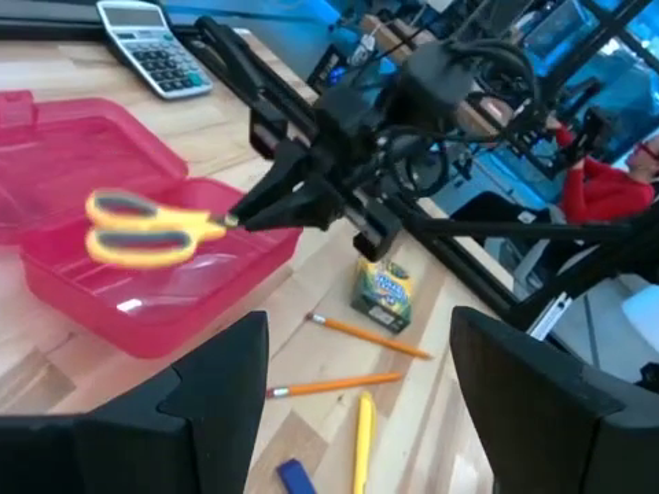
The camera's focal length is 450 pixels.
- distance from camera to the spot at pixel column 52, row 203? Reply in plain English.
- The depth at the spot at pixel column 52, row 203 is 38.1 centimetres.
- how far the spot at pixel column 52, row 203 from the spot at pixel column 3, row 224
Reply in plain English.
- The spot at pixel column 52, row 203 and the spot at pixel column 3, row 224 are 5.1 centimetres apart.
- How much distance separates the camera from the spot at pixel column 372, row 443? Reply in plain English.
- From where the picture was taken, the spot at pixel column 372, row 443 is about 42.3 centimetres away.
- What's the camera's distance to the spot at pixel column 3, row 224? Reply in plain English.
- The spot at pixel column 3, row 224 sits 33.6 centimetres from the camera.
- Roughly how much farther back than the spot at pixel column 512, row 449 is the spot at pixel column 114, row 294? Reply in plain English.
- Depth-wise, the spot at pixel column 114, row 294 exceeds the spot at pixel column 512, row 449 by 27.4 centimetres.
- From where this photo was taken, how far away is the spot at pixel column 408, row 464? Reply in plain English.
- The estimated depth of the spot at pixel column 408, row 464 from the camera is 43.3 centimetres.
